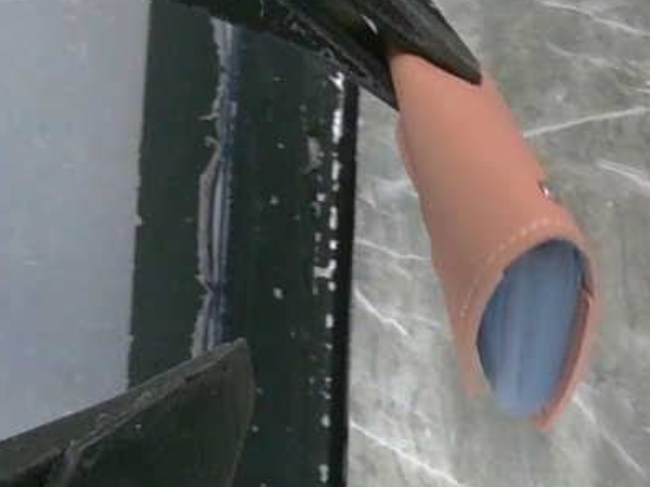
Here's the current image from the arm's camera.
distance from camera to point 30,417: 40.2 centimeters.
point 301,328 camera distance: 30.9 centimeters.
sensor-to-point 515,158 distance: 15.6 centimeters.
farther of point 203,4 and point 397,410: Point 397,410.
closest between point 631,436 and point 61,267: Point 631,436.
